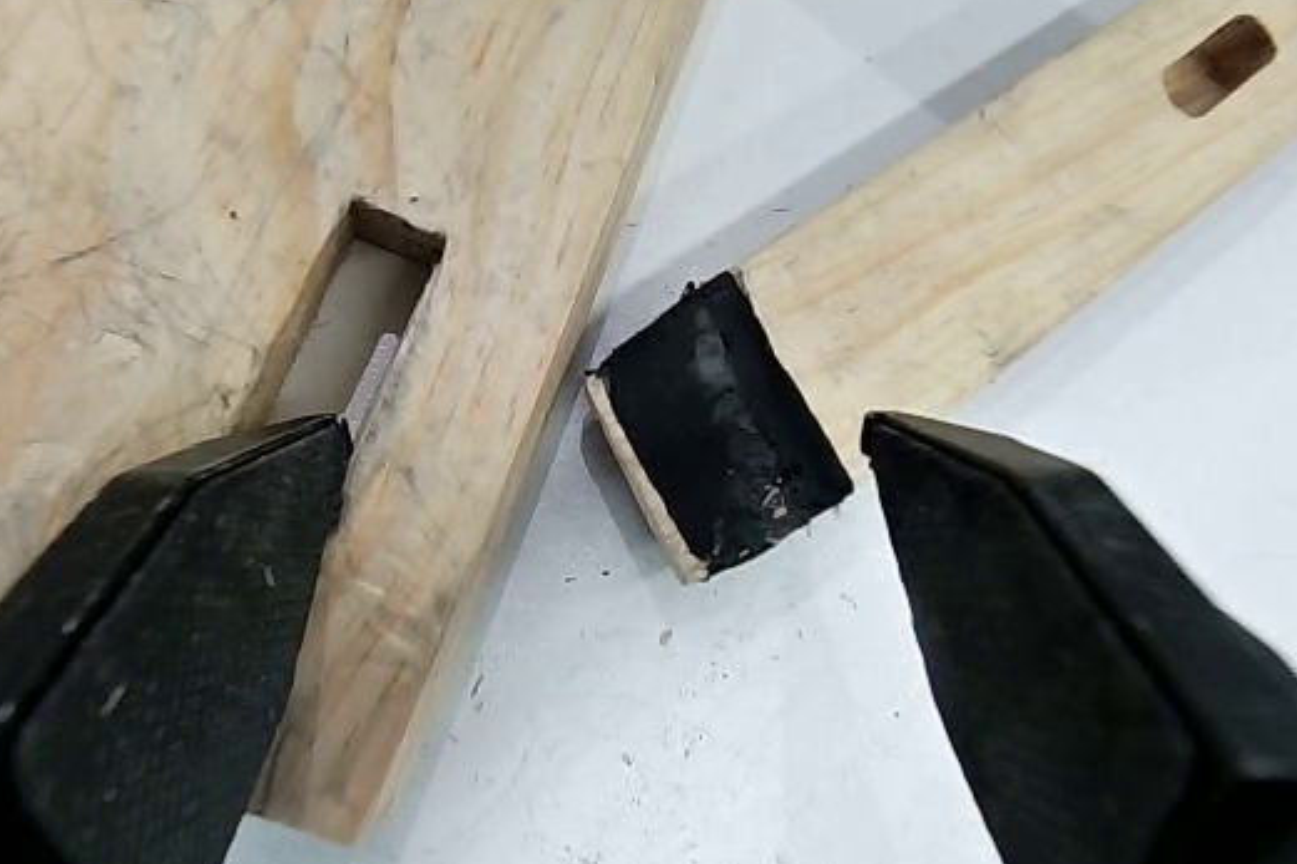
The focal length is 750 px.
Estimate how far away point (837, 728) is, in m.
0.119
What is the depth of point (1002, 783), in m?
0.070
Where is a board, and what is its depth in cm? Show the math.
Location: (894, 305)
Edges: (986, 108), (1104, 287)
Apparent span = sqrt((1104 - 986)^2 + (287 - 108)^2) = 214 px
Physical span ≈ 3.4 cm
Depth = focal length * physical span / apparent span = 750 * 3.4 / 214 = 11.9 cm
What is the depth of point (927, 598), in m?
0.085
